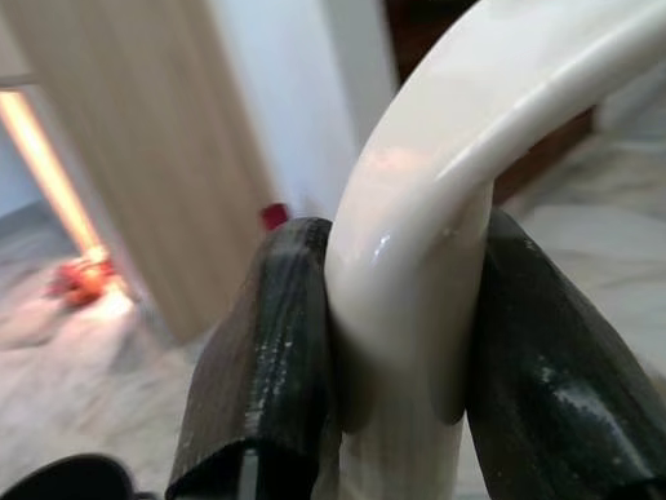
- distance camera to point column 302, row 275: 2.9 in.
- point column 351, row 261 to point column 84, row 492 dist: 40.4 in.
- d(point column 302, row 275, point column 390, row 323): 0.6 in.
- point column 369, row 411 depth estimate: 2.9 in.
